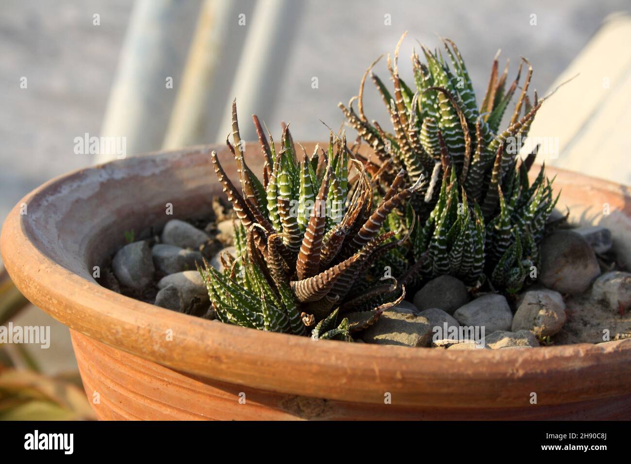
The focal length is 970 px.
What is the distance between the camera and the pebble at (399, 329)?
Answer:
About 40.3 cm.
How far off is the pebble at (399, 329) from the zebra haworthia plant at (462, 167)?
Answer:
About 9.7 cm.
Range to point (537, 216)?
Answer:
About 46.4 cm.
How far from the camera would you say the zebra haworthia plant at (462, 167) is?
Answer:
About 45.9 cm.
